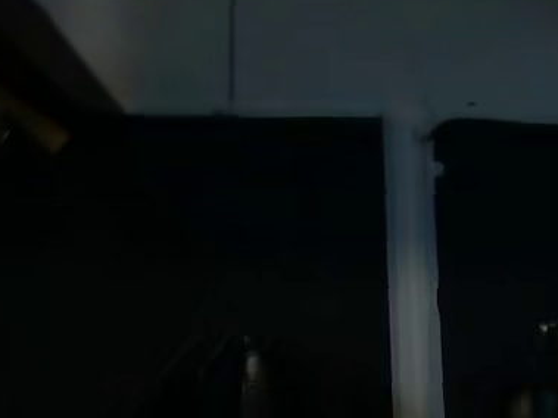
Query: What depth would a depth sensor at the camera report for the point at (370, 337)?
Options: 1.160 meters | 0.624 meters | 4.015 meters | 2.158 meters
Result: 0.624 meters
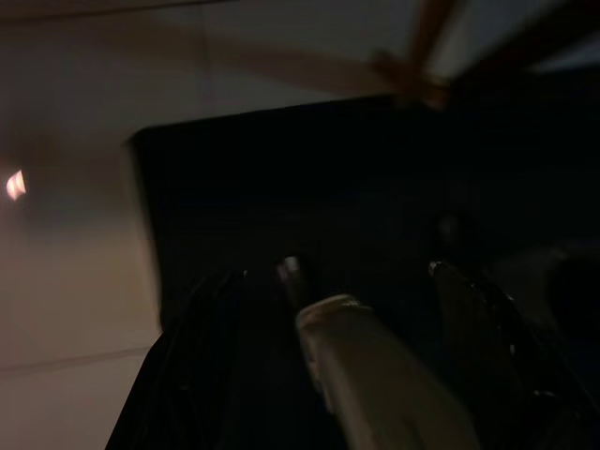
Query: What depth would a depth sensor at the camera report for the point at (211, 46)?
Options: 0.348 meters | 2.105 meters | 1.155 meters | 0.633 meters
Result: 0.633 meters
